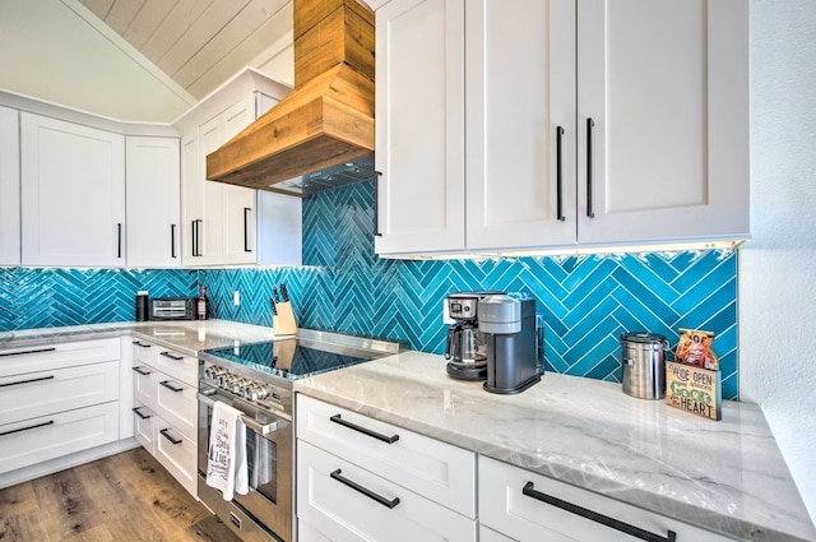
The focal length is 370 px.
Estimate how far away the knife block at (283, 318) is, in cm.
235.7
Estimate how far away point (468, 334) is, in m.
1.355
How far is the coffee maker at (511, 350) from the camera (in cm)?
118.0
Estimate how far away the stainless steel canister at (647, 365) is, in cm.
111.0
